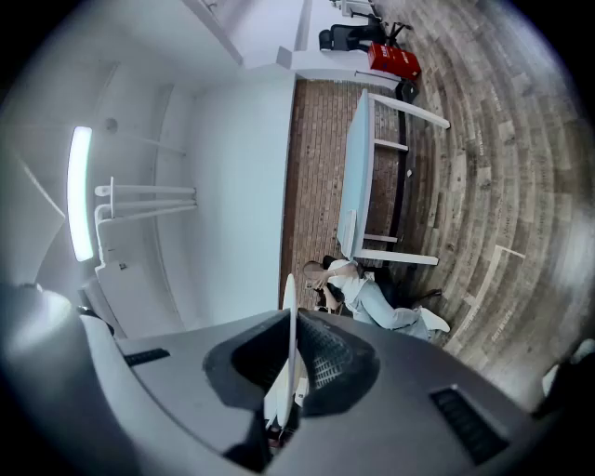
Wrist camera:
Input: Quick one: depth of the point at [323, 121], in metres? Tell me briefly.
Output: The estimated depth of the point at [323, 121] from the camera is 1.370 m.
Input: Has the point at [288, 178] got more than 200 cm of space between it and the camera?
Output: No
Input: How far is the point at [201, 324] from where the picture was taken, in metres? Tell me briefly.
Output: From the viewpoint of this photo, the point at [201, 324] is 2.415 m away.
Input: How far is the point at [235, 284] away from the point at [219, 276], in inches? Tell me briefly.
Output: A string stretched from the point at [235, 284] to the point at [219, 276] would measure 11.7 in.
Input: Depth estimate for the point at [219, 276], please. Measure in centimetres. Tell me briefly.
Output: The depth of the point at [219, 276] is 201.4 cm.
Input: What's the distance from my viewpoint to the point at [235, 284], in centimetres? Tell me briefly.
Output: The range from the camera to the point at [235, 284] is 199.7 cm.
